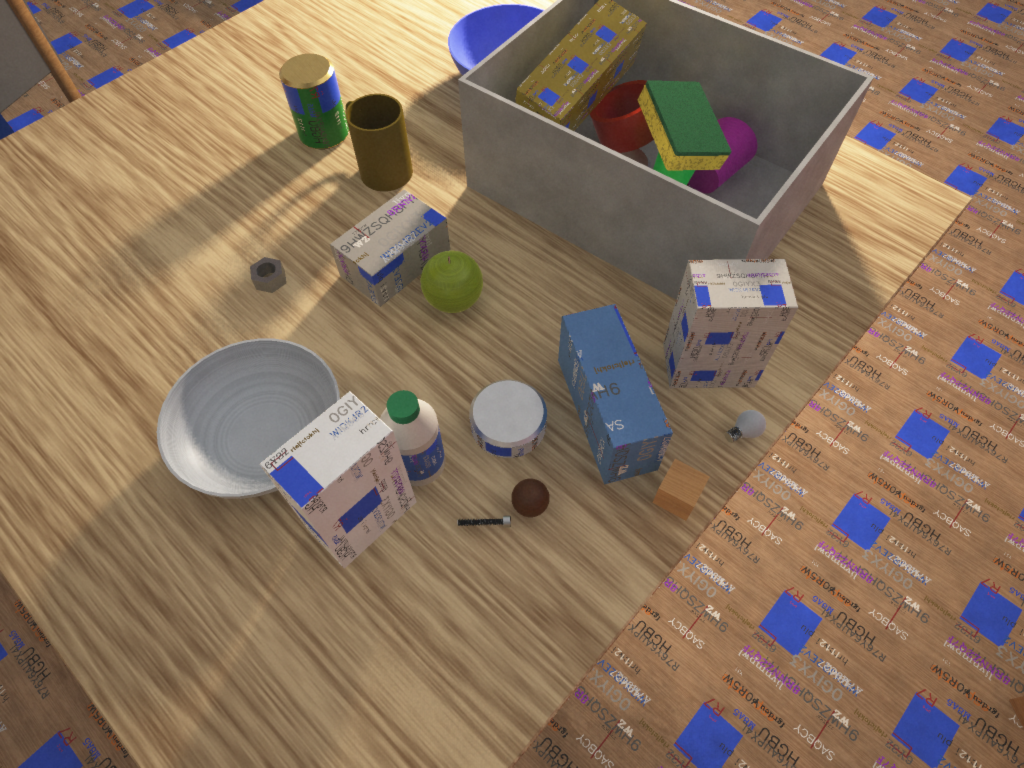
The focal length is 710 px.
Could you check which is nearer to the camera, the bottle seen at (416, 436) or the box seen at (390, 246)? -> bottle
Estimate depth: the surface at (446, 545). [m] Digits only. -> 0.730
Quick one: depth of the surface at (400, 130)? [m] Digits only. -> 0.933
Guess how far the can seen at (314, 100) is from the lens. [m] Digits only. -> 0.969
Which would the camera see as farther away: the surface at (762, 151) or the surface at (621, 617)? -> surface at (762, 151)
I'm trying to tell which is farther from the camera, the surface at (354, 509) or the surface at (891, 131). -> surface at (891, 131)
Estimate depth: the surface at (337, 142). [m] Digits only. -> 1.039
